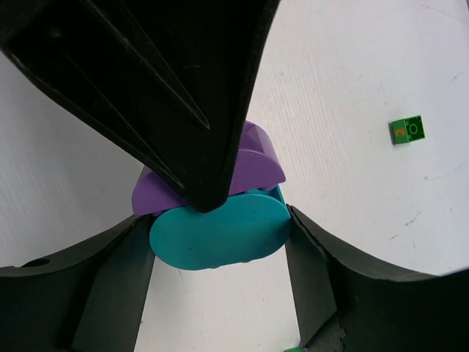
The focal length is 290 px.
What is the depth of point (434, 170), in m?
0.41
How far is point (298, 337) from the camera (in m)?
0.34
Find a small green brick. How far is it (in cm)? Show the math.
Location: (407, 130)
Endpoints: (392, 133), (422, 127)
Size in the image = √((422 − 392)² + (133 − 127)²) = 31 px
Real size ≈ 4.1 cm
Distance from the camera = focal length × real size / size in the image = 290 × 4.1 / 31 = 38.4 cm
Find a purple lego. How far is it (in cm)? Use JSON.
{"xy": [258, 169], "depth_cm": 11.0}
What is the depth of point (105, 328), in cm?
8.6
